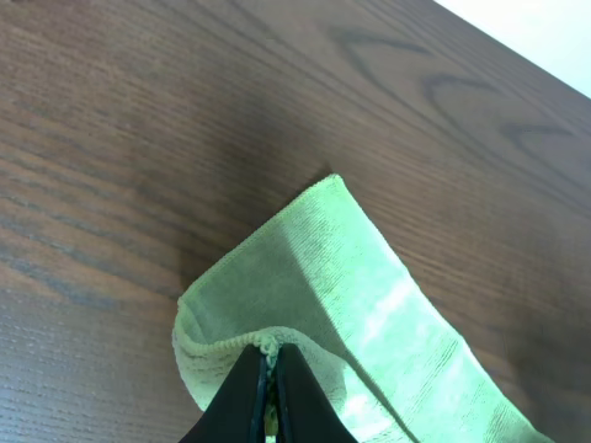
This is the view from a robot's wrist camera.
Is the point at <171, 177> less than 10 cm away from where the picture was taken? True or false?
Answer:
False
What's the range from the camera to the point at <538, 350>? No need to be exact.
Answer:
35 cm
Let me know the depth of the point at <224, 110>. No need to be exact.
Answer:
27 cm
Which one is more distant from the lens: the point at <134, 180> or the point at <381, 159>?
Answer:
The point at <381, 159>
